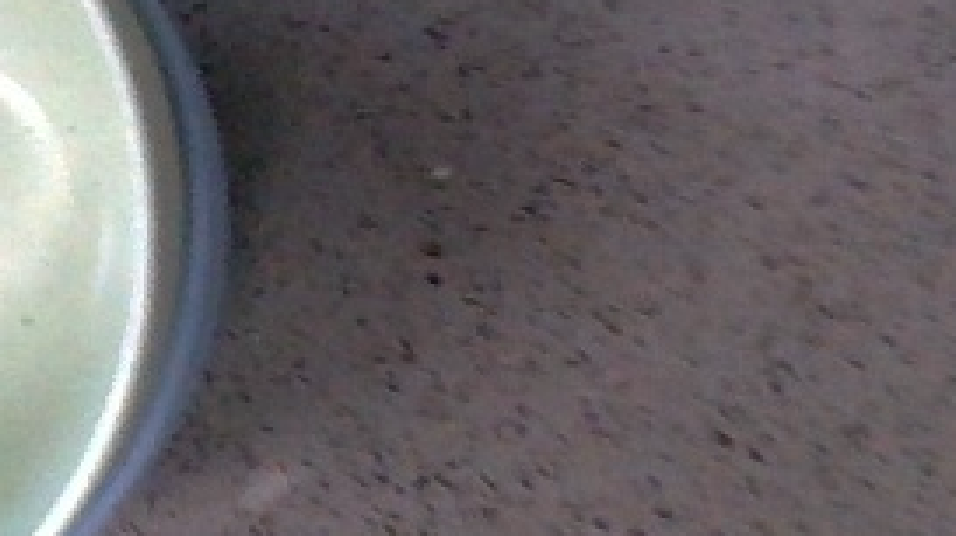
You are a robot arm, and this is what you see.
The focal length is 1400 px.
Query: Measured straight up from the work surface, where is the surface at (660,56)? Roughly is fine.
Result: 0 millimeters.
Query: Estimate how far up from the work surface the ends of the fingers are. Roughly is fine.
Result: 148 millimeters.
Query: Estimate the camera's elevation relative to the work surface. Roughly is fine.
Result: 250 millimeters.
